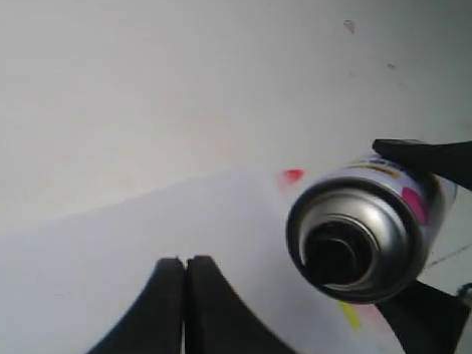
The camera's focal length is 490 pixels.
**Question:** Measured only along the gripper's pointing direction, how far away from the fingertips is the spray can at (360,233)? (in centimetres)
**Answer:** 9.6

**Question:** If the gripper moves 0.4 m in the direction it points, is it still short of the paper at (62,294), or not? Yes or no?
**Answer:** no

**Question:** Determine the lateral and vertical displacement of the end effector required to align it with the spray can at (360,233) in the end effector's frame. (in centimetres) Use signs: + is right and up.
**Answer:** [7.7, -2.7]

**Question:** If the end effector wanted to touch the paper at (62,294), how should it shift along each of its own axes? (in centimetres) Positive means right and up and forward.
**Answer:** [-8.0, -11.2, 17.9]

